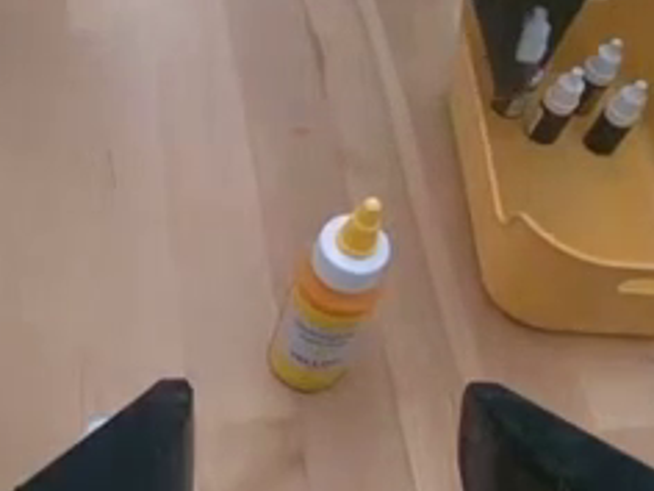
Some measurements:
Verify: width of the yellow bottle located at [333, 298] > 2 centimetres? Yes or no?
Yes
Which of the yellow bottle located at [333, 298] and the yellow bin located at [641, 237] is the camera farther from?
The yellow bin
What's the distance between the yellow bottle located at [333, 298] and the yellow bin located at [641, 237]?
Approx. 22.5 centimetres
